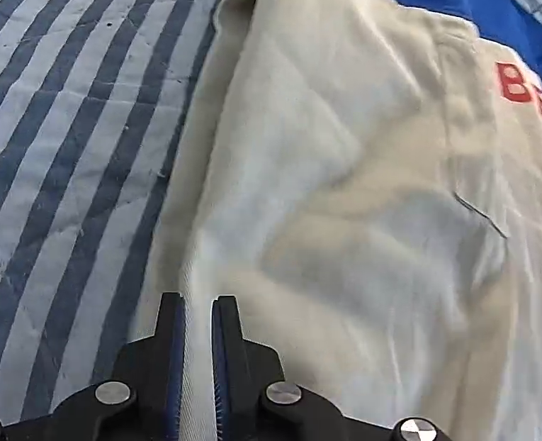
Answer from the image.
please estimate depth for the spot at pixel column 503, row 293
(Unit: inches)
The z-distance from the camera to the spot at pixel column 503, row 293 is 10.0 inches.
please estimate depth for the spot at pixel column 330, row 134
(Unit: inches)
The z-distance from the camera to the spot at pixel column 330, row 134 is 8.5 inches.
please estimate depth for the spot at pixel column 116, row 239
(Unit: inches)
The z-distance from the camera to the spot at pixel column 116, row 239 is 6.4 inches.
please estimate depth for the spot at pixel column 171, row 208
(Unit: inches)
The z-distance from the camera to the spot at pixel column 171, row 208 is 7.0 inches.
please estimate depth for the spot at pixel column 432, row 13
(Unit: inches)
The z-distance from the camera to the spot at pixel column 432, row 13 is 12.3 inches.
please estimate depth for the spot at pixel column 153, row 89
(Unit: inches)
The z-distance from the camera to the spot at pixel column 153, row 89 is 7.7 inches.
